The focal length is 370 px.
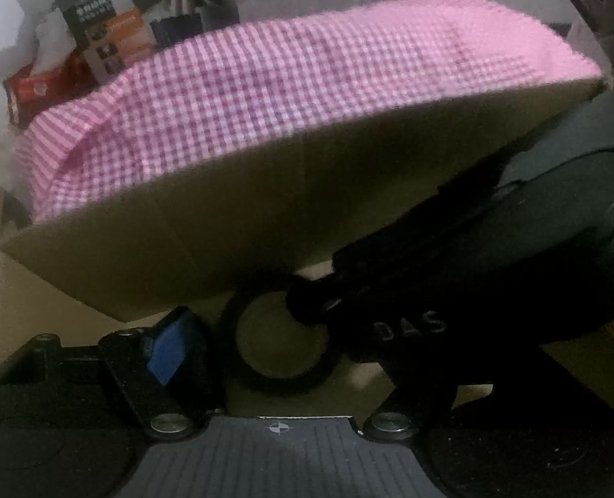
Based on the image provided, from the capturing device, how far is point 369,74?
0.923 feet

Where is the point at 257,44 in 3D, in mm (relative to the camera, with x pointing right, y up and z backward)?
(-38, 164, -270)

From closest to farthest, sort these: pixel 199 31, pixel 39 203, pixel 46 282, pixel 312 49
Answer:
pixel 46 282 → pixel 39 203 → pixel 312 49 → pixel 199 31

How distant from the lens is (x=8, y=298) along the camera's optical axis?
0.105m

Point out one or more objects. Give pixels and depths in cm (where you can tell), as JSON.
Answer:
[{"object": "pink check cloth", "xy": [280, 89], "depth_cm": 27.2}, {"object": "black ring", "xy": [280, 382]}, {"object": "cardboard box", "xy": [180, 243]}]

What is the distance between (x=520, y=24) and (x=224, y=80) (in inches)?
13.54

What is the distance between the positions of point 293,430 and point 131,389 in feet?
0.120

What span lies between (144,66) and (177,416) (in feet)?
0.909

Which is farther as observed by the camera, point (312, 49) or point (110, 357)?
point (312, 49)

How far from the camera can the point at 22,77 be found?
774 mm

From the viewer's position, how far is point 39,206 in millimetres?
235

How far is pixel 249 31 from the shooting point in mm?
277

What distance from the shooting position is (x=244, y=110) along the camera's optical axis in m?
0.269

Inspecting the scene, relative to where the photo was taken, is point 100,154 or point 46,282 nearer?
point 46,282

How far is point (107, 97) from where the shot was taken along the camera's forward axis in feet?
0.806

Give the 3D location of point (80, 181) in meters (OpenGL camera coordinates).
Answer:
(-0.169, 0.049, -0.243)

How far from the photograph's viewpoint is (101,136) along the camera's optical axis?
0.826 feet

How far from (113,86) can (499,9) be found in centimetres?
42.4
